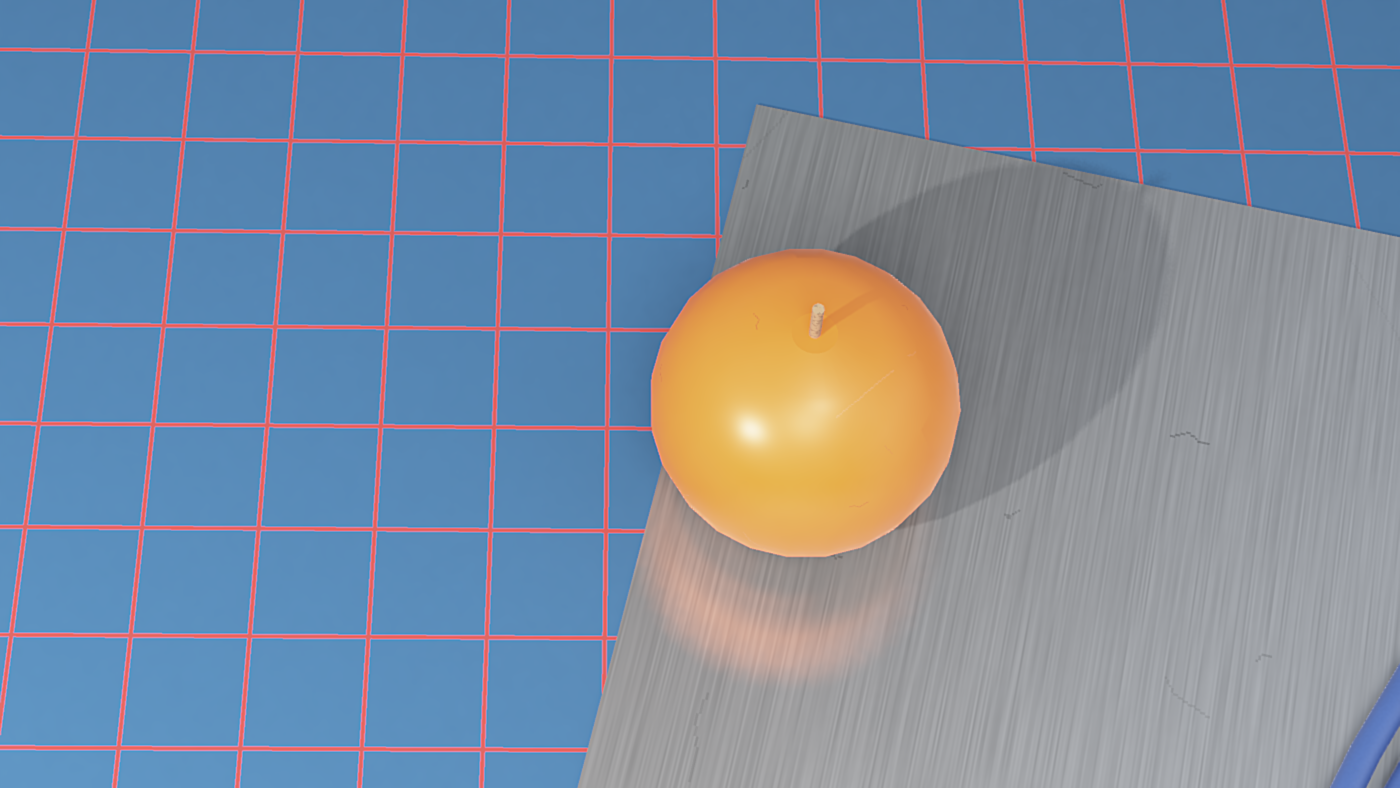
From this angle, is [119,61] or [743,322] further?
[119,61]

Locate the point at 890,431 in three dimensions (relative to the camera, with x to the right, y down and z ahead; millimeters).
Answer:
(39, 8, 518)

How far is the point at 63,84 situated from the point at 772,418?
8.50 inches

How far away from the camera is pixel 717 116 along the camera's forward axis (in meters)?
0.619

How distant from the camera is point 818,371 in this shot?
51.5 centimetres

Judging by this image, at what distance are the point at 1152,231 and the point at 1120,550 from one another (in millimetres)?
86

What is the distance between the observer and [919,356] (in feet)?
1.721

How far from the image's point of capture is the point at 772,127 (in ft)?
2.023

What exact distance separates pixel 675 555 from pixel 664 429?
0.041m

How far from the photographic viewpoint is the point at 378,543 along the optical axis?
56.2cm

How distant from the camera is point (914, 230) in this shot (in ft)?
1.982

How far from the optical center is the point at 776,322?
520 mm

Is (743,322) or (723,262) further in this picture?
(723,262)

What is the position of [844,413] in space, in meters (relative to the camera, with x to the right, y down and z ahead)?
(0.030, 0.004, 0.515)

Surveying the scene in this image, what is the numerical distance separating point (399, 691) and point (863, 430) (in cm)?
11.9

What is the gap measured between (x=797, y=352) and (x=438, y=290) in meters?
0.113

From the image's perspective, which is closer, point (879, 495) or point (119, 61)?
point (879, 495)

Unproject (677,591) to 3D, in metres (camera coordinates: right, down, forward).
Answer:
(-0.005, 0.044, 0.558)

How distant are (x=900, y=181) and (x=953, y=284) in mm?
31

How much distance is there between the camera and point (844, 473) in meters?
0.517

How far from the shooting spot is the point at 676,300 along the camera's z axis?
0.594 metres
